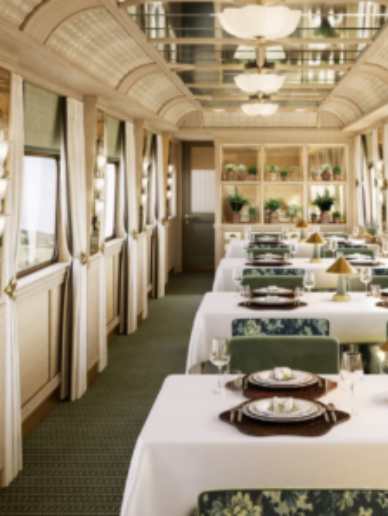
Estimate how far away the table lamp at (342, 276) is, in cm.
535.2
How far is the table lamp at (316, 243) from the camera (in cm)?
875.0
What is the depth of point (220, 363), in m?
3.016
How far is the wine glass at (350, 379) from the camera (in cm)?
285.2
